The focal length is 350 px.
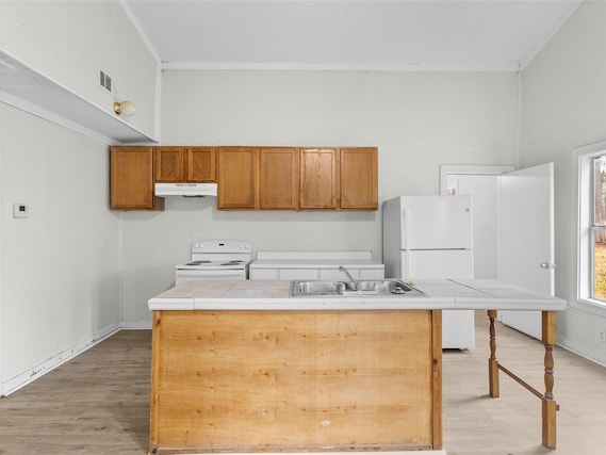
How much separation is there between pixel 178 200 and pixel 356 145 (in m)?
2.30

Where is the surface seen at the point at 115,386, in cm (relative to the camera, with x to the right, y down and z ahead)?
(-148, 126, 276)

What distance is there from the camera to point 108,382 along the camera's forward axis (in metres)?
2.84

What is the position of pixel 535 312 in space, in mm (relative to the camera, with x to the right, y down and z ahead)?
(2552, 936, 3797)

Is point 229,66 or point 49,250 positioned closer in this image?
point 49,250

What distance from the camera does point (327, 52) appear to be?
4.06 metres

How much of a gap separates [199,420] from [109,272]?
278cm

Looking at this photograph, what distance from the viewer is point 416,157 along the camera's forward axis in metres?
4.33

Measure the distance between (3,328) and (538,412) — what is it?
3.86 metres

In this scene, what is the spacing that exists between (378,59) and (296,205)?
203 cm

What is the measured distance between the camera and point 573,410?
236 cm

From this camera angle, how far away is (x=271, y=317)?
1.89m

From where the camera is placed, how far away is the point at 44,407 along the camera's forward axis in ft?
8.04

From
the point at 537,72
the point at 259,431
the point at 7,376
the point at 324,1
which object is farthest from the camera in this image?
the point at 537,72

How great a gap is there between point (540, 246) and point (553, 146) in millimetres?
1135

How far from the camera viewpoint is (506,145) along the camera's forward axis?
435cm

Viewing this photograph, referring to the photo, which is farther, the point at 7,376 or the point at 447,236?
the point at 447,236

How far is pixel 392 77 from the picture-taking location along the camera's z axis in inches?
169

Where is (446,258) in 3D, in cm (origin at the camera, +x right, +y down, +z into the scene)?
(146, 31, 352)

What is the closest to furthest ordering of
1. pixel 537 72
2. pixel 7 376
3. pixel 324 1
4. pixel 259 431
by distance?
pixel 259 431 → pixel 7 376 → pixel 324 1 → pixel 537 72

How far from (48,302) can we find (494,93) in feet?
17.5

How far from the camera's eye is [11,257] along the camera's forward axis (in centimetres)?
268
